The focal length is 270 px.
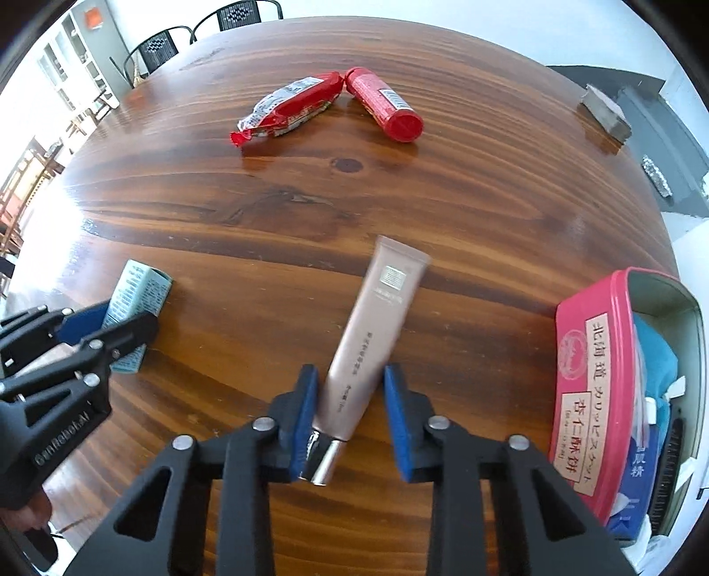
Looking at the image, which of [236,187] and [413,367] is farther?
[236,187]

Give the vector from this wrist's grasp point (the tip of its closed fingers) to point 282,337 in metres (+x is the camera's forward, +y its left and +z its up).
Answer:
(0.005, 0.036, 0.019)

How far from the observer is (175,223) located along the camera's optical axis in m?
0.160

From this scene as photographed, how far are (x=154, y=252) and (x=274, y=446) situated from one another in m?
0.161

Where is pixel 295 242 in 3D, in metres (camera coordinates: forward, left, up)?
(0.150, 0.031, 0.034)

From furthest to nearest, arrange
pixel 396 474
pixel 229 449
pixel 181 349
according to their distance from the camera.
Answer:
1. pixel 181 349
2. pixel 396 474
3. pixel 229 449

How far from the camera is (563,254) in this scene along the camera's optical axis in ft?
0.481

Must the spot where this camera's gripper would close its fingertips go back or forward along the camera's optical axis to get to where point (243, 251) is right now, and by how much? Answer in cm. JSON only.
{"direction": "forward", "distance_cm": 2.1}

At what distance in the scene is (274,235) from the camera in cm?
15.2

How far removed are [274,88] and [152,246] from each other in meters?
0.201

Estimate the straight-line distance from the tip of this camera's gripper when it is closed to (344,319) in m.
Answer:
0.029

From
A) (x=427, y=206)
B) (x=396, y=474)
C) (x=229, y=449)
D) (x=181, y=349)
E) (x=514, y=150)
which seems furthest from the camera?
(x=514, y=150)

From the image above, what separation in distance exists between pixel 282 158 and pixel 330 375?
0.152 meters

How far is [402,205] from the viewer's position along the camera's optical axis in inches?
6.18

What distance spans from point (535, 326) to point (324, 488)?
0.146 meters

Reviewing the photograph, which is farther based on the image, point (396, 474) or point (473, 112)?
point (473, 112)

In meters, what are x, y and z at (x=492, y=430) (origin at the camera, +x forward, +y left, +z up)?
(0.117, -0.075, -0.067)

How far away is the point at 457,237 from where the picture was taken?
5.90 inches

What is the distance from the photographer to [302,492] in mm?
110

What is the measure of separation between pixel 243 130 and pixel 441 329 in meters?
0.193

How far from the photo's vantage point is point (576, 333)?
111 mm

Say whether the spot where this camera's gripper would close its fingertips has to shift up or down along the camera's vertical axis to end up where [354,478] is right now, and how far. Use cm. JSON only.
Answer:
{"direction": "down", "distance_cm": 4.9}

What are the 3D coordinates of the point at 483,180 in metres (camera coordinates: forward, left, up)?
(0.165, -0.096, 0.087)

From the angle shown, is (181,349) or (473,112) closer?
(181,349)

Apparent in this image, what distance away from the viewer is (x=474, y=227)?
152 mm

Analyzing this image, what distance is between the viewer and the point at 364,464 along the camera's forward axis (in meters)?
0.115

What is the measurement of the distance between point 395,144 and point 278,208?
0.098 metres
